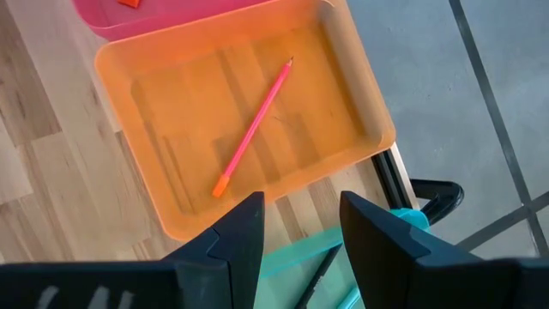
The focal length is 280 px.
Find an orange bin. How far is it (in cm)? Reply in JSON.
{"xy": [171, 102], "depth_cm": 31.4}
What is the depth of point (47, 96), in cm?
28.4
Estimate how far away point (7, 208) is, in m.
0.270
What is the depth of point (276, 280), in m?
0.332
